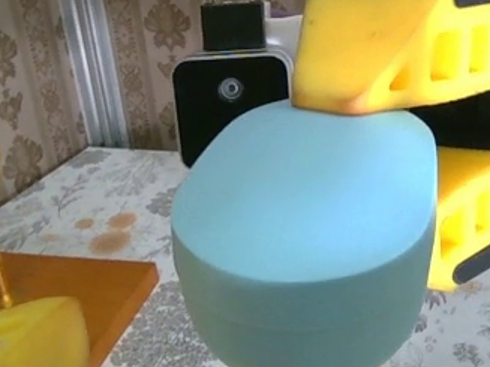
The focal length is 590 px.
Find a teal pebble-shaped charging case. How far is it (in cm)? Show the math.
Pixel: (301, 216)
Edges: (173, 234), (430, 257)
Apparent span = sqrt((430 - 173)**2 + (257 - 234)**2) = 258 px
Physical span ~ 3.6 cm
Depth = focal length * physical span / apparent span = 590 * 3.6 / 258 = 8.2 cm
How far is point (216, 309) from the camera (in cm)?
7.9
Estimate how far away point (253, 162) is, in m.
0.095
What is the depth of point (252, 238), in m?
0.079
